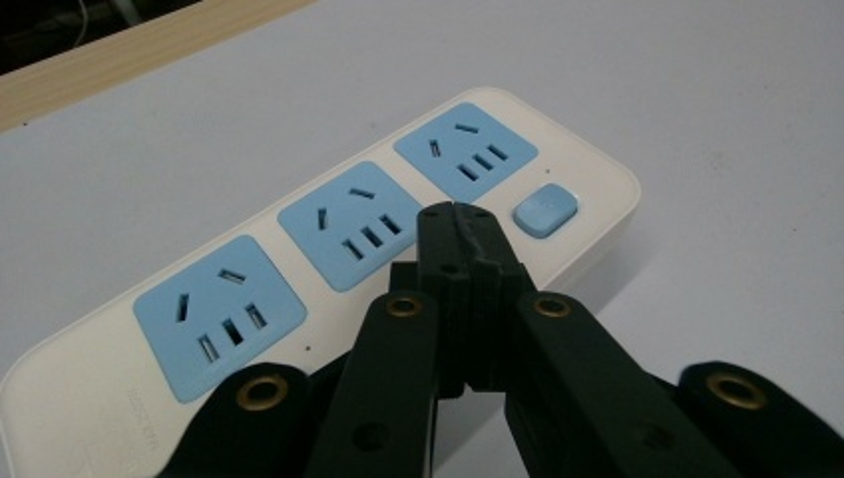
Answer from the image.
How far apart, point to point, are the blue button seen at (x=546, y=210) and the power strip seen at (x=261, y=299)? Roughly is fine. Write numbers in words.
three inches
I'm wondering whether the blue button seen at (x=546, y=210) is less wide than 1 inch.
yes
